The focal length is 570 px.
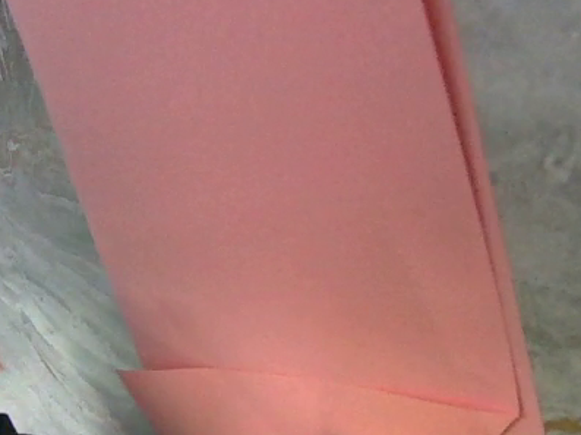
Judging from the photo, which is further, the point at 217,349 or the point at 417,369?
the point at 217,349

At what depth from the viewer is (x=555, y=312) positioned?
2.21 inches

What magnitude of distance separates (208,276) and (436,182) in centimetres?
5.4

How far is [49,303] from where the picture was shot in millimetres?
190

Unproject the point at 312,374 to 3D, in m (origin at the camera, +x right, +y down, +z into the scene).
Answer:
(0.003, 0.024, 0.086)

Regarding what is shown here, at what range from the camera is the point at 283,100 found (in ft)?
0.24

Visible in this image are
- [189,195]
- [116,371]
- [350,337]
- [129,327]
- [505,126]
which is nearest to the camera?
[505,126]

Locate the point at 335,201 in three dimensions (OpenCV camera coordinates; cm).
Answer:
(0.6, -0.2, 7.2)

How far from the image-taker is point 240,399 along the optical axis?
105mm

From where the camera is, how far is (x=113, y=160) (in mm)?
119

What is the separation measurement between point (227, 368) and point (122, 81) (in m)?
0.06

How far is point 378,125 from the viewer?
0.06 m

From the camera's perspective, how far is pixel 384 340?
0.07 metres

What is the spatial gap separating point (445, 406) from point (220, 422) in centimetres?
6.1

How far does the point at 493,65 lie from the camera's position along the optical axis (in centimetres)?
5.5

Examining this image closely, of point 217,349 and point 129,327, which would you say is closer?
point 217,349

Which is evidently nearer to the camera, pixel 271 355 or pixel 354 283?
pixel 354 283

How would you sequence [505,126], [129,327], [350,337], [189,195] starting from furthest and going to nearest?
[129,327] > [189,195] > [350,337] > [505,126]

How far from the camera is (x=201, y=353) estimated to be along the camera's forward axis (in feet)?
0.37

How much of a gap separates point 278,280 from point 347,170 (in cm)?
2.4

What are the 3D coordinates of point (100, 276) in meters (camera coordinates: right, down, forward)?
(-0.049, 0.015, 0.149)
